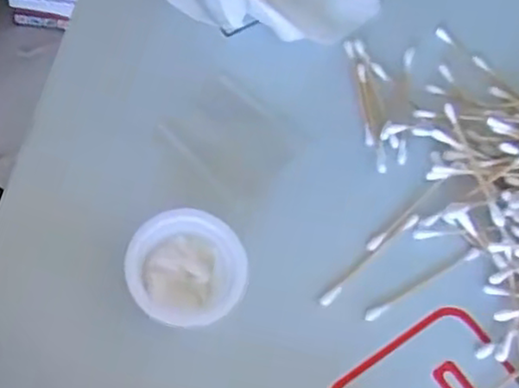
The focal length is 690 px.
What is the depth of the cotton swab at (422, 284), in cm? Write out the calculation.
Edges: (363, 318), (477, 250)
Actual span ~ 6.6 cm
Span in the image = sqrt((477 - 363)**2 + (318 - 250)**2) = 133 px
Depth = focal length * actual span / span in the image = 690 * 6.6 / 133 = 34.2 cm
